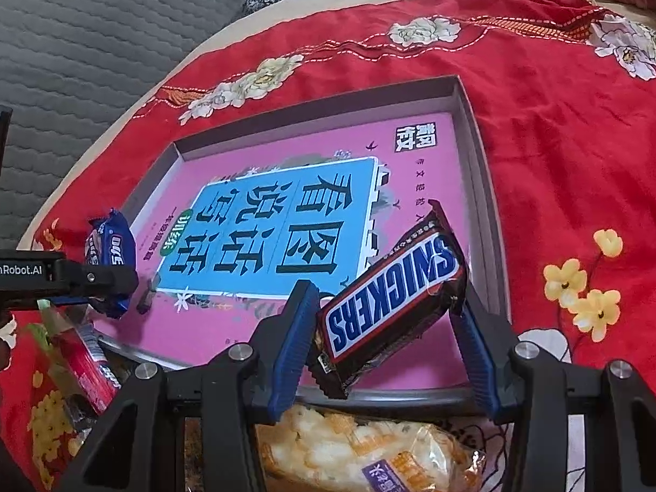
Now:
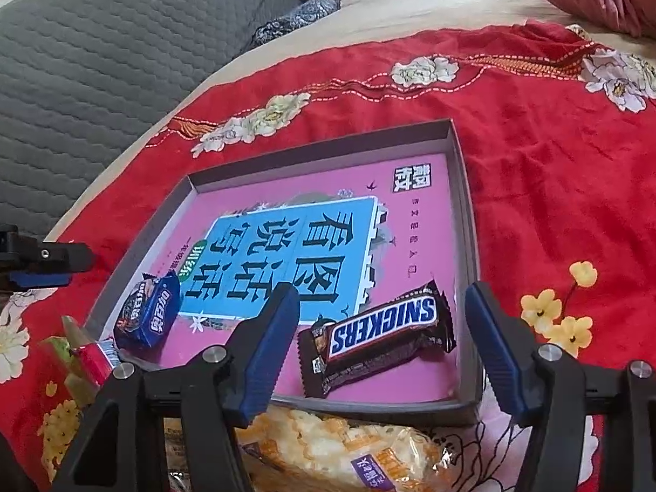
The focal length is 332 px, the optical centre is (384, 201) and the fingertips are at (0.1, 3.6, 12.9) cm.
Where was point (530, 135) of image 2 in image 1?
[541, 96]
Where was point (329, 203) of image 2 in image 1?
[325, 165]
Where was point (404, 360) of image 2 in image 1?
[413, 338]
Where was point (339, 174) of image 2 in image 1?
[335, 134]
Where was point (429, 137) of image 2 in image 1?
[433, 95]
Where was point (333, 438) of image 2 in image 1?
[338, 440]
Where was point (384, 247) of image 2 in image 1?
[387, 211]
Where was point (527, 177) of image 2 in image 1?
[541, 138]
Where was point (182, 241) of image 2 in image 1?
[167, 211]
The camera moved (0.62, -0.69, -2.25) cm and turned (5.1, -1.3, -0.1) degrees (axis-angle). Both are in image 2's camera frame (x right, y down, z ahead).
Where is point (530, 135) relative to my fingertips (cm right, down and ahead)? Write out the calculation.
Match in image 1: (541, 96)
Lens distortion: too large to triangulate
Depth by eye ≈ 25.9 cm
Right of the camera ≈ 12.4 cm
Down from the camera ≈ -5.6 cm
Offset = (right, down, depth) − fingertips = (12.4, -5.6, 25.9) − (0.1, 3.6, 12.9) = (12.3, -9.2, 13.0) cm
If I closed now, would that point be between the fingertips? no
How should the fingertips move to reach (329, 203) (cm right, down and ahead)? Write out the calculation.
Match in image 1: (325, 165)
Lens distortion: small
With the camera's turn undone = (325, 165) rotated by (-5.1, 1.3, 0.1) degrees = (333, 195)
Parallax in y = 195 − 203 = -8 px, too small to triangulate
Depth by eye ≈ 27.3 cm
Right of the camera = (x − centre x) × depth / focal length = (329 − 384) × 27.3 / 332 = -4.5 cm
Down from the camera = (y − centre y) × depth / focal length = (203 − 201) × 27.3 / 332 = 0.2 cm
Offset = (right, down, depth) − fingertips = (-4.5, 0.2, 27.3) − (0.1, 3.6, 12.9) = (-4.6, -3.4, 14.4) cm
If I closed now, would that point be between the fingertips? no
